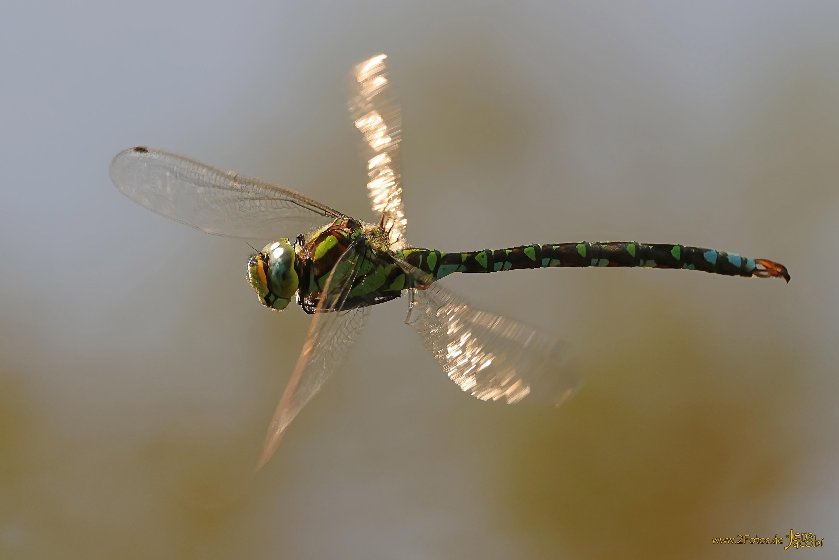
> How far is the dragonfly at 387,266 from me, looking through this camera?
72mm
